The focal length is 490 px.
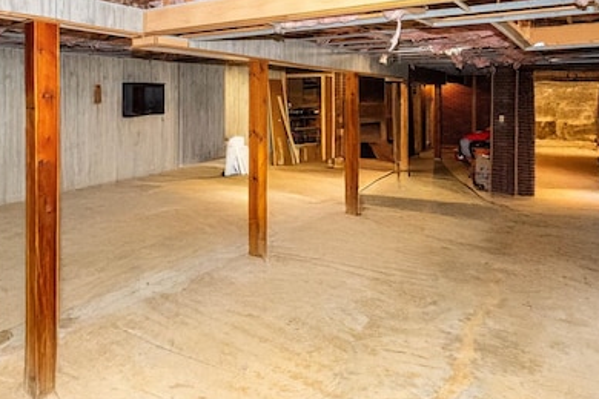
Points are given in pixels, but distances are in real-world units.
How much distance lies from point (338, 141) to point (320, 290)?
6.88m

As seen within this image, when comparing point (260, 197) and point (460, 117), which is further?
point (460, 117)

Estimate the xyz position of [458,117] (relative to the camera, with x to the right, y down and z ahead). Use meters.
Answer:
(4.37, -2.30, 13.58)

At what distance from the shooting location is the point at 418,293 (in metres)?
3.79

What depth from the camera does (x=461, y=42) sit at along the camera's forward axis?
15.7 ft

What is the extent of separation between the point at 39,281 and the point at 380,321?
2.08m

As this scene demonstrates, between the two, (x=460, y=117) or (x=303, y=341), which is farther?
(x=460, y=117)

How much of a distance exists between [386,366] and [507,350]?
0.74m

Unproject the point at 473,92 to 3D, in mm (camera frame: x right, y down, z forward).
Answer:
(4534, -2815, 12809)

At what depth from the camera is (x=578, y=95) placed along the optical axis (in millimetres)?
16095

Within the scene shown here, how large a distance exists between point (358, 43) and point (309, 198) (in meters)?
2.59

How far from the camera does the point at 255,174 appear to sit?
451cm

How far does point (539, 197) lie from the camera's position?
7.61 meters

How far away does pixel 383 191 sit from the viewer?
779 cm

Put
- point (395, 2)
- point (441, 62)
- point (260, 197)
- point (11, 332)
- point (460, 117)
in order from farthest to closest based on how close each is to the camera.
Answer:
point (460, 117) → point (441, 62) → point (260, 197) → point (11, 332) → point (395, 2)

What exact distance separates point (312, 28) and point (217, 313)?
215 cm

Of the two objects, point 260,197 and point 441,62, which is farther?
point 441,62

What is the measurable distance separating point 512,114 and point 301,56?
4234mm

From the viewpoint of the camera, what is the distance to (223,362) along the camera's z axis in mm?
2770

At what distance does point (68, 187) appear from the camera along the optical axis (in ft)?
23.6

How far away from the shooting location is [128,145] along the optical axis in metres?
8.14

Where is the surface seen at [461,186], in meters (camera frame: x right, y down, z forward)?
(2.72, -0.24, 8.40)

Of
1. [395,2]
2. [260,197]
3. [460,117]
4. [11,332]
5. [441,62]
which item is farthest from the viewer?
[460,117]
